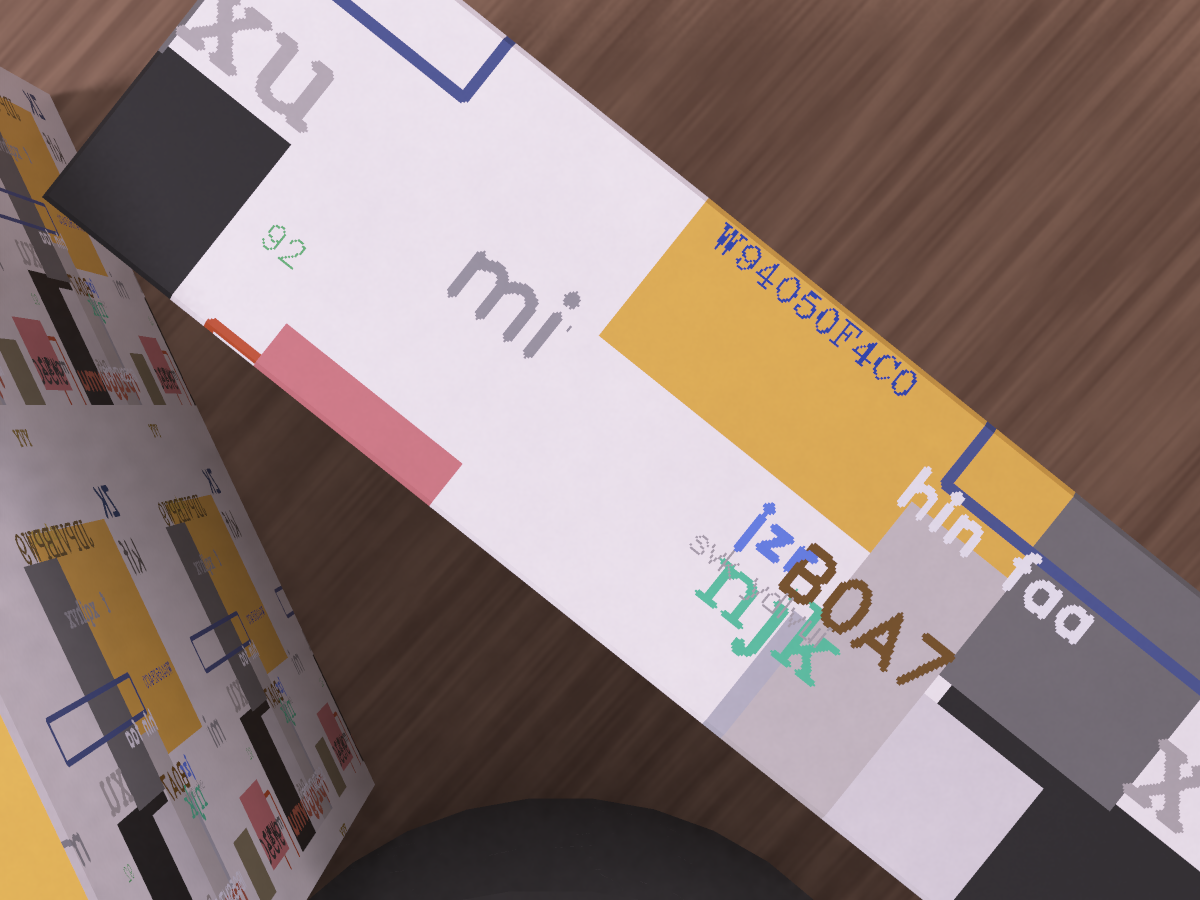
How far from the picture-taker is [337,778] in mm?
406

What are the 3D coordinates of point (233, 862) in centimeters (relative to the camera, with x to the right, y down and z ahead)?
(-5.8, 6.5, 30.6)

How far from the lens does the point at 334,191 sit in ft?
0.91

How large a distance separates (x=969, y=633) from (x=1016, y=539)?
15mm

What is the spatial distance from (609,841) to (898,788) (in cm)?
12.7

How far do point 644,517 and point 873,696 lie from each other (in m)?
0.04

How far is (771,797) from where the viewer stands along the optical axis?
1.451 ft

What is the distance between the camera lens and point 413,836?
16.99 inches

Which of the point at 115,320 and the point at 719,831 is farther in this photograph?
the point at 719,831

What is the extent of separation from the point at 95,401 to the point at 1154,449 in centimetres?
23.4

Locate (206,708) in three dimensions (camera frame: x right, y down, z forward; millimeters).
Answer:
(-67, 44, 332)

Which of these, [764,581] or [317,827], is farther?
[317,827]

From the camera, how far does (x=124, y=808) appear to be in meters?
0.27

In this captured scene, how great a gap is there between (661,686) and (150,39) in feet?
0.76

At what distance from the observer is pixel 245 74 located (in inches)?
10.94

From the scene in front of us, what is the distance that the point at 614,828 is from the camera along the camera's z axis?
0.41 metres

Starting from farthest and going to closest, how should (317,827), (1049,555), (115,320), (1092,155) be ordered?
1. (1092,155)
2. (115,320)
3. (317,827)
4. (1049,555)

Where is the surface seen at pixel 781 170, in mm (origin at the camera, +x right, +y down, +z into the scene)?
(41, -63, 439)

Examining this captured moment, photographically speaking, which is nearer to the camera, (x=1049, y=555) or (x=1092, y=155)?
(x=1049, y=555)

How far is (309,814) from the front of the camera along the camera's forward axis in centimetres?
36.9

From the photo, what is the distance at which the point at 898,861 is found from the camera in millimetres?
280

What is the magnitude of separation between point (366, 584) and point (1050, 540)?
0.659 ft

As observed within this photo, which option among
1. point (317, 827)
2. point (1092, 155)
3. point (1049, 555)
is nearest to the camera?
point (1049, 555)
